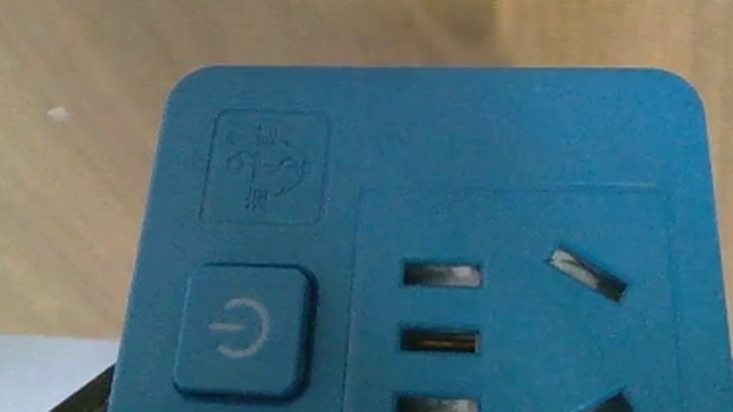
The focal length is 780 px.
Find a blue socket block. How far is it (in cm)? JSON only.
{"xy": [426, 359], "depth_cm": 7.2}
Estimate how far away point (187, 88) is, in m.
0.085
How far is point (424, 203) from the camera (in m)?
0.078
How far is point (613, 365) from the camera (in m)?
0.070
